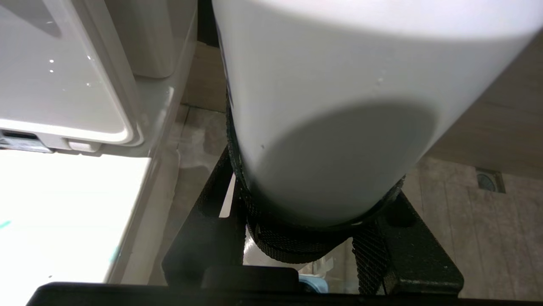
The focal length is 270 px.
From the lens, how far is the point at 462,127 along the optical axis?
756 mm

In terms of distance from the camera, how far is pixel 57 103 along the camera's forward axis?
0.711 ft

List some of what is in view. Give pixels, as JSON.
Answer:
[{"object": "bottle", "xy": [339, 106]}]

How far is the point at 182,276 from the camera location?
0.07 m

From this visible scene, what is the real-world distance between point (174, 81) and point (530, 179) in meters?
1.20

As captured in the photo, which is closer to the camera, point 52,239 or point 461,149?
point 52,239

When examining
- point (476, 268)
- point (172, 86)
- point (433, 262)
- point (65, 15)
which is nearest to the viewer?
point (433, 262)

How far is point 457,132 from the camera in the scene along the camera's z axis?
775 millimetres

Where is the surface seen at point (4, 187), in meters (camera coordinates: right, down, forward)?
(-0.245, 0.031, 0.246)

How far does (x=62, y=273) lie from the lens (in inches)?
9.41

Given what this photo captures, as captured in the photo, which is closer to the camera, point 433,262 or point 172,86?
point 433,262

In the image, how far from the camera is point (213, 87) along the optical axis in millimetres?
752

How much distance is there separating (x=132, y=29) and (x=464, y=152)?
0.95 m

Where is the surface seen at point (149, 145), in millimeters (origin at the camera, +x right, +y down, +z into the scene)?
(-135, -9, 296)

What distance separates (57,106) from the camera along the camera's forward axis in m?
0.22

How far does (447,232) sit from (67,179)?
89.5cm

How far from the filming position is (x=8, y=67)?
0.621 ft

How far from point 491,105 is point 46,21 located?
0.86 meters
